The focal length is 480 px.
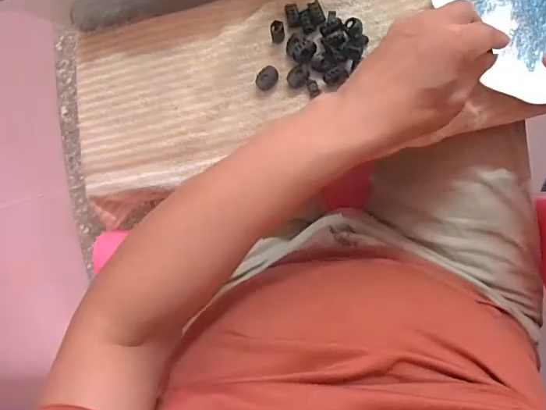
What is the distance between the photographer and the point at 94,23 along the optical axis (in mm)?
429

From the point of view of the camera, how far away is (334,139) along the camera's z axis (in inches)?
11.75

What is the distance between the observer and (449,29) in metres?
0.27

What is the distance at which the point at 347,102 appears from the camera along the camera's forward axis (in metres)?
0.30

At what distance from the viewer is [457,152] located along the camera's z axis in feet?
1.43

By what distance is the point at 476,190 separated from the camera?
0.43 m

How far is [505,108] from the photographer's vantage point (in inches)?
14.93

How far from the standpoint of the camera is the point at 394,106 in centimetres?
28.9

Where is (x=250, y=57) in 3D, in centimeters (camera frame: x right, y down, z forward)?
(-2.3, -13.1, 42.2)

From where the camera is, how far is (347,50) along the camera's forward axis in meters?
0.40
